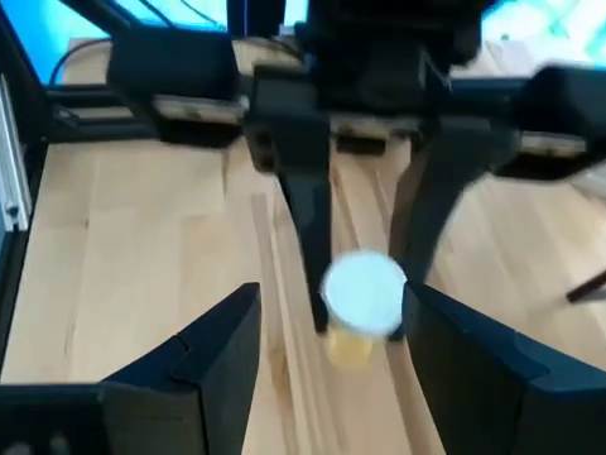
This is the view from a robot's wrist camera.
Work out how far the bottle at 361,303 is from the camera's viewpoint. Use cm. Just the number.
13.5
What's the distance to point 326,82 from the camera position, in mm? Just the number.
148
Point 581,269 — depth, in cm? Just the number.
43.0
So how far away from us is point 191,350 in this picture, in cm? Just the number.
6.8
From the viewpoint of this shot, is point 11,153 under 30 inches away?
Yes.
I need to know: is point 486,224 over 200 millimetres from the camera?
Yes.
